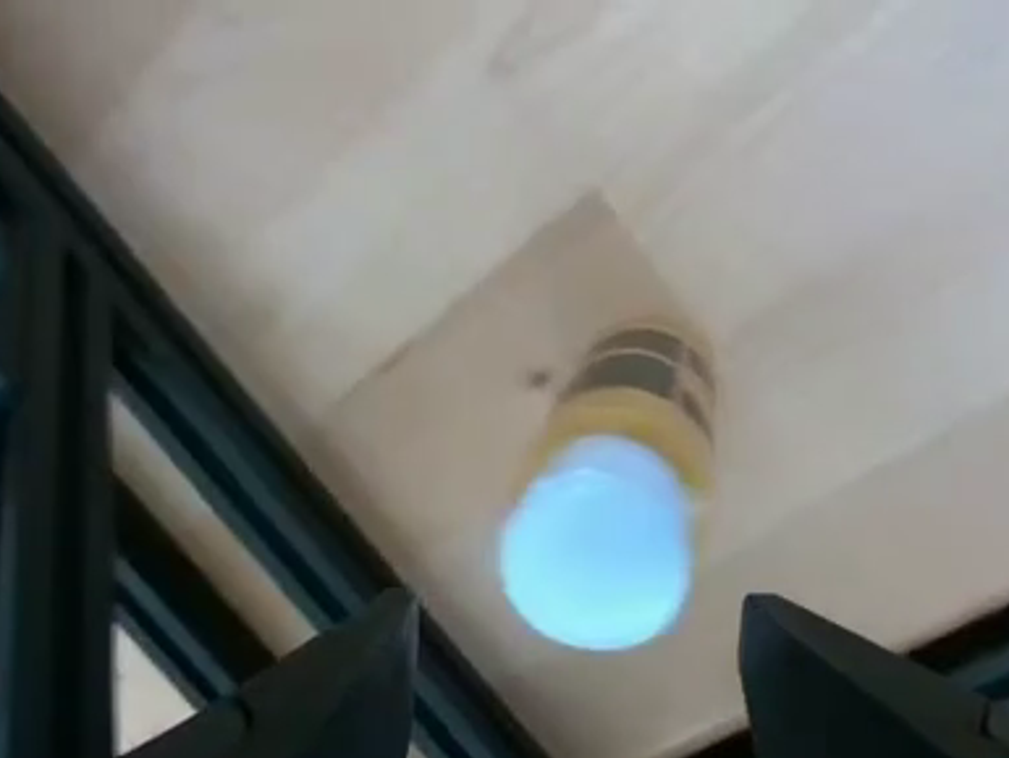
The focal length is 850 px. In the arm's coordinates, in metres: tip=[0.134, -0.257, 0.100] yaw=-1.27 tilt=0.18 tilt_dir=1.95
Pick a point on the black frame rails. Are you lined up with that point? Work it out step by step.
Black frame rails: at (69, 449)
Going straight down, the gripper lands at: (585, 580)
Error right in the image ≈ -0.113 m
Error up in the image ≈ 0.000 m
Image right, in the arm's axes = (cos(yaw), sin(yaw)) = (cos(-1.27), sin(-1.27)) = (0.296, -0.955)
Image up, in the arm's axes = (-sin(yaw), cos(yaw)) = (0.955, 0.296)
Move = error right × image right + error up × image up = -0.113 × (0.296, -0.955) + 0.000 × (0.955, 0.296) = (-0.033, 0.108) m
New position = tip + move = (0.134, -0.257) + (-0.033, 0.108) = (0.101, -0.149) m
Distance to move = √((-0.033)² + 0.108²) = 0.113 m
Lined up (within 0.02 m)? 0.113 ≥ 0.02, so no
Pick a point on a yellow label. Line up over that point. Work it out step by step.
Yellow label: at (638, 423)
Going straight down, the gripper lands at: (585, 580)
Error right in the image ≈ 0.006 m
Error up in the image ≈ 0.016 m
Image right, in the arm's axes = (cos(yaw), sin(yaw)) = (cos(-1.27), sin(-1.27)) = (0.296, -0.955)
Image up, in the arm's axes = (-sin(yaw), cos(yaw)) = (0.955, 0.296)
Move = error right × image right + error up × image up = 0.006 × (0.296, -0.955) + 0.016 × (0.955, 0.296) = (0.017, -0.001) m
New position = tip + move = (0.134, -0.257) + (0.017, -0.001) = (0.151, -0.258) m
Distance to move = √(0.017² + (-0.001)²) = 0.017 m
Lined up before the move (within 0.02 m)? 0.017 < 0.02, so yes
